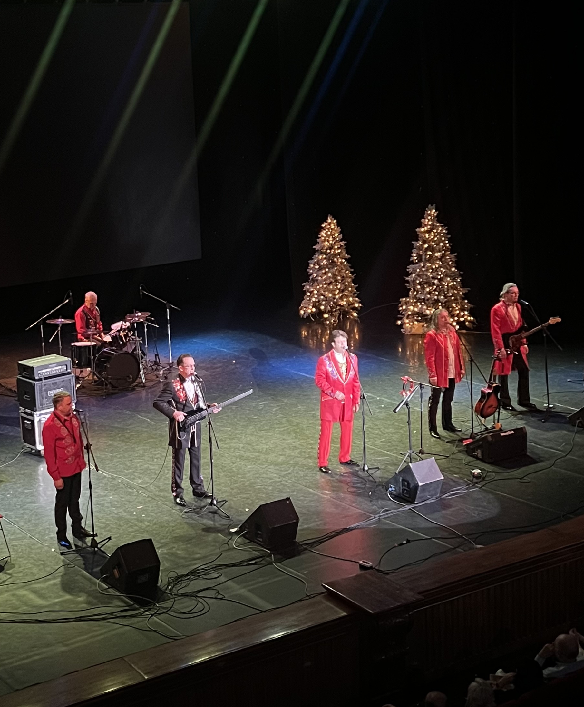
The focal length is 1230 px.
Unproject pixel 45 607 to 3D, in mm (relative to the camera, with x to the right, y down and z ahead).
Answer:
(-1729, 1781, 8562)

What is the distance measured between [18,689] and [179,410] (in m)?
3.29

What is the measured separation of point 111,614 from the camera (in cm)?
844

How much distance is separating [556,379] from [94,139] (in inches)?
294

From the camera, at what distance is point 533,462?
11.4 meters

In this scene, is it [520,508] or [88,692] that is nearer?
[88,692]

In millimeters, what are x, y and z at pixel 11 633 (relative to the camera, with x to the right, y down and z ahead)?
(-1885, 1881, 8189)

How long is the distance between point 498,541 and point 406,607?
1.90 metres

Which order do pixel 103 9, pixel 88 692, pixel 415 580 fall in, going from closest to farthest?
pixel 88 692 → pixel 415 580 → pixel 103 9

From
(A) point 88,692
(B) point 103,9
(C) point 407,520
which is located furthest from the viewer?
(B) point 103,9

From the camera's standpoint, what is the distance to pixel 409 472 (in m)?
10.3

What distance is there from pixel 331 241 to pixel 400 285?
1.69m

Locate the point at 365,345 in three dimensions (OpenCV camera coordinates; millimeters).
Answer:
(974, -108, 16389)

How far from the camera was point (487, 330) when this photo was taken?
17095mm

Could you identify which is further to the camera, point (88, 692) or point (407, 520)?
point (407, 520)

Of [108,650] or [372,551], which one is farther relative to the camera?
[372,551]

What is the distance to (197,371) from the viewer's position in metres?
15.0

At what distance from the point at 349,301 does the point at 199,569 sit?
903 cm

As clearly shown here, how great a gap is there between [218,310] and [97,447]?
22.9 feet

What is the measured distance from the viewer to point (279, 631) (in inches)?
295

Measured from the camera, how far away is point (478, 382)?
14.0 meters

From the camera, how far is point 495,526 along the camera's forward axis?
9.82 metres

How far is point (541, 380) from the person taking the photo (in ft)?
46.6
